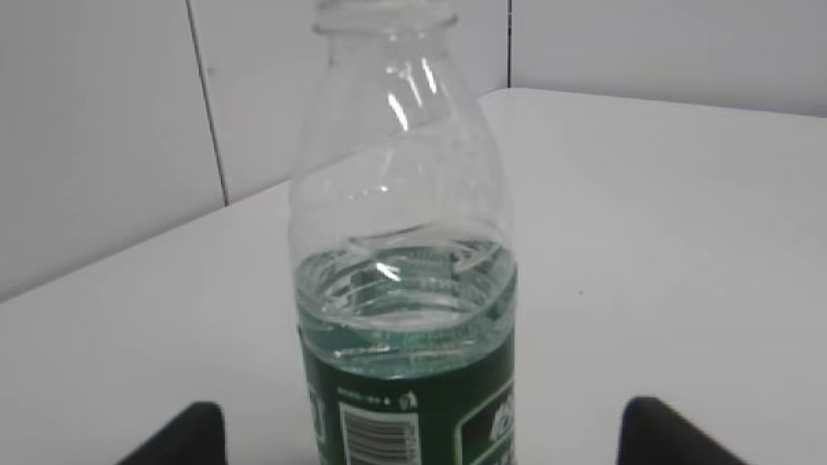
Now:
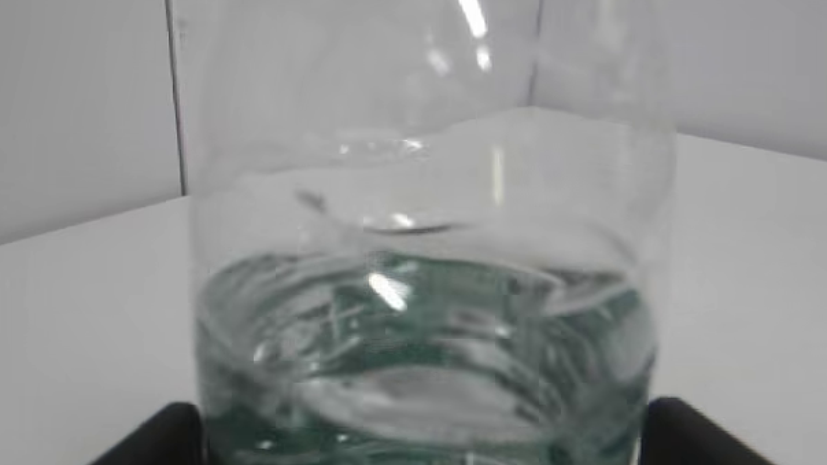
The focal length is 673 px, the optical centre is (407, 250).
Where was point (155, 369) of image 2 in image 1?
[239, 339]
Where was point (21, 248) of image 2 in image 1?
[116, 264]
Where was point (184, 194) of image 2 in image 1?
[227, 204]
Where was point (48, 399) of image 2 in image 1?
[173, 366]
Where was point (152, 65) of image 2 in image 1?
[192, 108]
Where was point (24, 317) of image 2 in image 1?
[136, 314]
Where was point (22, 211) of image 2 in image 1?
[110, 236]
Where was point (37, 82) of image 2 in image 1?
[111, 136]
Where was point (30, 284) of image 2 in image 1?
[132, 290]
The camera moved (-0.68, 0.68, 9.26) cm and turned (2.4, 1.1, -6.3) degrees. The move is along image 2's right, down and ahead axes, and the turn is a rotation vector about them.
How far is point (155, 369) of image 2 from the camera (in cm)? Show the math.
Match in image 1: (239, 339)
Lens distortion: small
Without the rotation = (239, 339) rotated by (-2.4, -1.1, 6.3) degrees = (214, 348)
Parallax in x = 214 - 155 = 59 px
Pixels from centre = 214 - 407 = -193 px
Depth = (focal length * move right - pixels from centre * move ahead) / parallax = (673 * (-0.68) - (-193) * 9.26) / 59 = (-457.64 - (-1787.18)) / 59 = 1329.54 / 59 = 22.5 cm
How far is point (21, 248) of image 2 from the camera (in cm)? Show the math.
Match in image 1: (116, 264)
Lens distortion: small
Without the rotation = (116, 264) rotated by (-2.4, -1.1, 6.3) degrees = (99, 259)
Parallax in x = 99 - 21 = 78 px
Pixels from centre = 99 - 407 = -308 px
Depth = (focal length * move right - pixels from centre * move ahead) / parallax = (673 * (-0.68) - (-308) * 9.26) / 78 = (-457.64 - (-2852.08)) / 78 = 2394.44 / 78 = 30.7 cm
